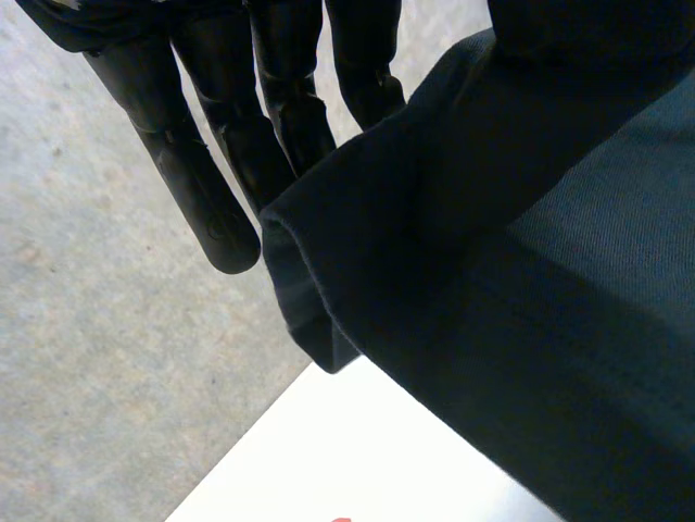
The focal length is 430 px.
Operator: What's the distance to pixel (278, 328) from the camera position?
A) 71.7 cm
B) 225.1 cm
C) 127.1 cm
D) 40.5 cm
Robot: A) 71.7 cm
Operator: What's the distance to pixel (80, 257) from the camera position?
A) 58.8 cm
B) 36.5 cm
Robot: A) 58.8 cm
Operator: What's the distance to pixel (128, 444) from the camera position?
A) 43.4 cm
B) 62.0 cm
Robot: B) 62.0 cm
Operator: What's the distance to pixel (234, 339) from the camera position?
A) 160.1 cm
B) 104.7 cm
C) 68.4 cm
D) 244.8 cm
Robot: C) 68.4 cm
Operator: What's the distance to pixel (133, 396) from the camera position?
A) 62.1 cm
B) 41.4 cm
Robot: A) 62.1 cm
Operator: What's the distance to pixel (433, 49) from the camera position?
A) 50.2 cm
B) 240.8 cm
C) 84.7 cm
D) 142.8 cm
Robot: C) 84.7 cm
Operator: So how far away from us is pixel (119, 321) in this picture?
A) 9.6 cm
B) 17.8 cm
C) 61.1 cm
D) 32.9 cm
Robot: C) 61.1 cm
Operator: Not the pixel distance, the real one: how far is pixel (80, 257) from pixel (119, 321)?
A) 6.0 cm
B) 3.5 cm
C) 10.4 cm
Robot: C) 10.4 cm
